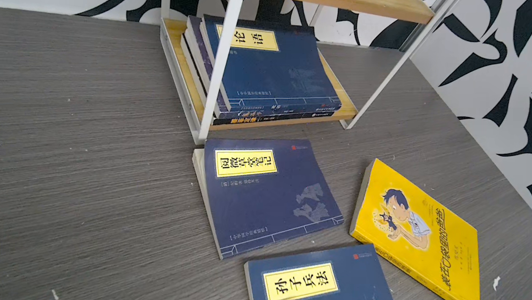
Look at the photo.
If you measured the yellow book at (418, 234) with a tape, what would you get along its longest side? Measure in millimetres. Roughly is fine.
approximately 217 millimetres
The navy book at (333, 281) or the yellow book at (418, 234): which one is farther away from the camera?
the yellow book
